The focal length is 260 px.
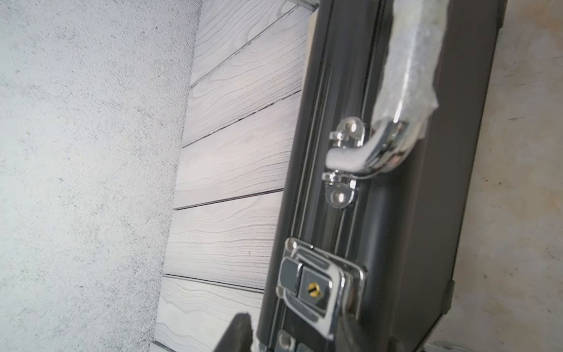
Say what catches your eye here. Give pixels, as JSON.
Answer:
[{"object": "latch", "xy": [314, 290]}, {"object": "chrome handle", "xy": [368, 158]}]

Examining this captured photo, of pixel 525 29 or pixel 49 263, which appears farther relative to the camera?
pixel 49 263

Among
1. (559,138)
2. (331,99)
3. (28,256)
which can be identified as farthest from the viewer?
(28,256)

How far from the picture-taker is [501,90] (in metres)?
0.24

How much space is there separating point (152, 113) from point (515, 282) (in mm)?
602

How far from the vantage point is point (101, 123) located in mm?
508

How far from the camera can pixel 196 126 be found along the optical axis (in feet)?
1.90

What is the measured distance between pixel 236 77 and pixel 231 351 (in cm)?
55.8

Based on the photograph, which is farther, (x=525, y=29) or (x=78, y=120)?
(x=78, y=120)

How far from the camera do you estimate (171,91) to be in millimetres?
566

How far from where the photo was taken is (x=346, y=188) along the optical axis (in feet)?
0.30

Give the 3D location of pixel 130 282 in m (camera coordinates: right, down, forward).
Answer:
(-0.293, 0.193, 0.520)

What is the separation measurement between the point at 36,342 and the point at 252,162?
0.45 meters

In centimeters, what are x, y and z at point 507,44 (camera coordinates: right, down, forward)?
(20.8, -11.3, 23.8)

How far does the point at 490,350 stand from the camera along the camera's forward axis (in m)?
0.22

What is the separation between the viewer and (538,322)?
19.5cm

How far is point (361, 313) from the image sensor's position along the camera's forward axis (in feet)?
0.28

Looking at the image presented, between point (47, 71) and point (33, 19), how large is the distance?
0.09 metres
